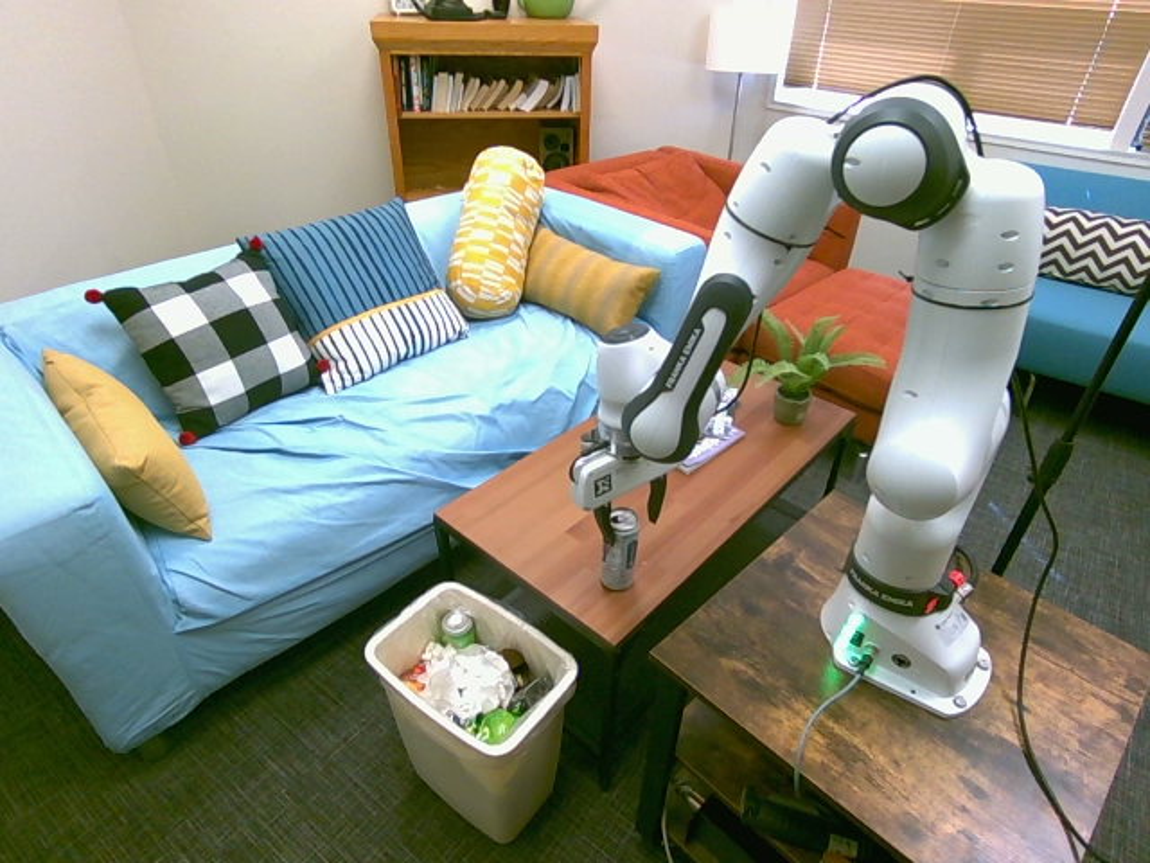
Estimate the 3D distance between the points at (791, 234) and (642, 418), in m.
0.267
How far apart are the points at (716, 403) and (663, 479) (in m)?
0.224
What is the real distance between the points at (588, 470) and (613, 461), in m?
0.043
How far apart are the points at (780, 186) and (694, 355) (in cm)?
19.8
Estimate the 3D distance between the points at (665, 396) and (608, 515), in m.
0.291
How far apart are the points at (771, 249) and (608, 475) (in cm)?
40.9
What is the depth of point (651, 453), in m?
0.882
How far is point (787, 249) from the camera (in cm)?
76.4
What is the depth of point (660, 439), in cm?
86.6
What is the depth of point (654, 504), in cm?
113.8
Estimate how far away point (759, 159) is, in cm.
73.8
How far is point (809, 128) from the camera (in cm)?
71.1
